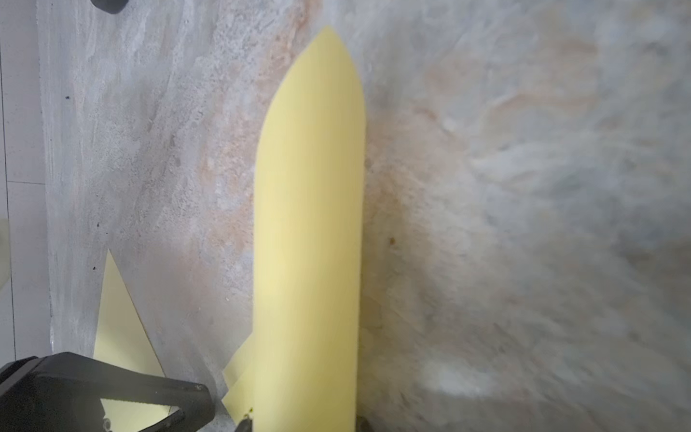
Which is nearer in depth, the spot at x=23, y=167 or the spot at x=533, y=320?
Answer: spot at x=533, y=320
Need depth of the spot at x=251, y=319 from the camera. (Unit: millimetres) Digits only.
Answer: 128
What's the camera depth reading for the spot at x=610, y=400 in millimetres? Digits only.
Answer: 63
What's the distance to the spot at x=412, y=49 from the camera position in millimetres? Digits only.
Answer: 90
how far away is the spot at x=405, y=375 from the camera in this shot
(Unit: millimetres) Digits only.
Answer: 87
